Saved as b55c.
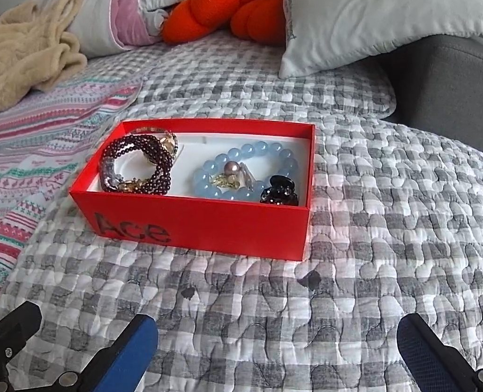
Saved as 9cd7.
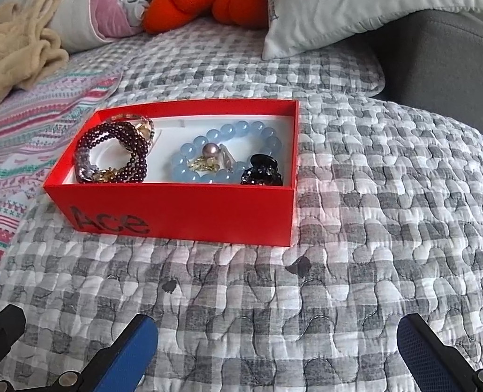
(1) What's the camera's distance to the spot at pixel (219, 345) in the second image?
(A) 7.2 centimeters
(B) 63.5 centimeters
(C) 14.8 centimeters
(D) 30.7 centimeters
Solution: C
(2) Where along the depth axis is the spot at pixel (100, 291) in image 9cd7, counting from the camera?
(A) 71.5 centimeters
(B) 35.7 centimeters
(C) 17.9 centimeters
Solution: C
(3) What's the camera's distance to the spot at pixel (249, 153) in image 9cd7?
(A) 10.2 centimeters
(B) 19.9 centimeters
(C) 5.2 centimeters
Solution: B
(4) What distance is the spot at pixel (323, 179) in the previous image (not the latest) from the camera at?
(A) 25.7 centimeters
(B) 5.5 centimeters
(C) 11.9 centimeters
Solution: A
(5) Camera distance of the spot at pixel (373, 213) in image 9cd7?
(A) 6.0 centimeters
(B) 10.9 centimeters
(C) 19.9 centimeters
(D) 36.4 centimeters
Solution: C
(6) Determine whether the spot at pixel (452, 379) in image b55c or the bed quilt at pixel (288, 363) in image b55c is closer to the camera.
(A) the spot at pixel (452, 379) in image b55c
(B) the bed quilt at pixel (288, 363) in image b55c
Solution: A
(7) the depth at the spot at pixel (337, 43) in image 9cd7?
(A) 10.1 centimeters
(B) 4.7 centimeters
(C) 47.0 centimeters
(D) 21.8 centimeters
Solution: C
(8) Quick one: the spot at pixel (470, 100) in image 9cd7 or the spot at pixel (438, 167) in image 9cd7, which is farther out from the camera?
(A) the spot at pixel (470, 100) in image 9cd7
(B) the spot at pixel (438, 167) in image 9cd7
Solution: A
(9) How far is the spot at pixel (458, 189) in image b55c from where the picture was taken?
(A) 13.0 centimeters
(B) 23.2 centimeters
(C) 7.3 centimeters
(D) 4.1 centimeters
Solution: B
